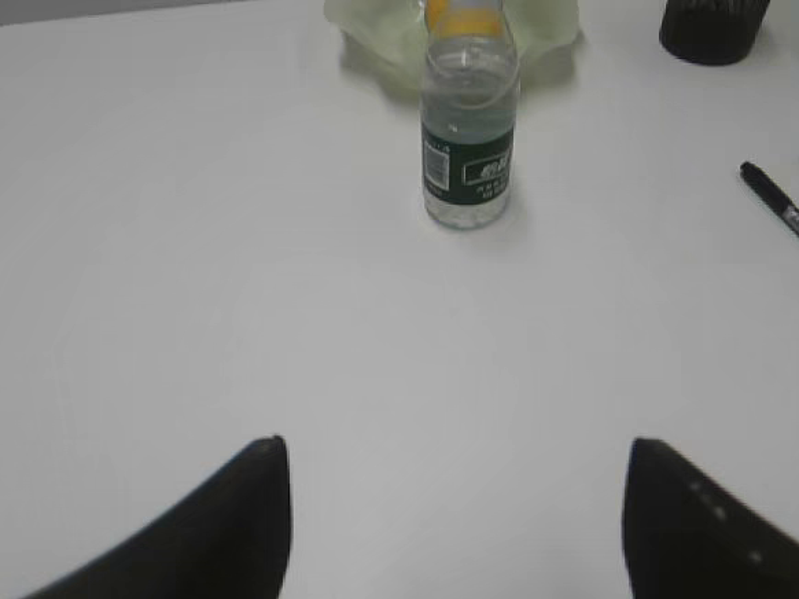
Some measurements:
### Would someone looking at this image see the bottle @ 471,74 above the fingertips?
yes

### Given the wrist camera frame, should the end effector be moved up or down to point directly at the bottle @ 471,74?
up

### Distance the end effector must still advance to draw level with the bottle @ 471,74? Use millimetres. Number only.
289

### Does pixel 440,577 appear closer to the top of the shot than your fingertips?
no

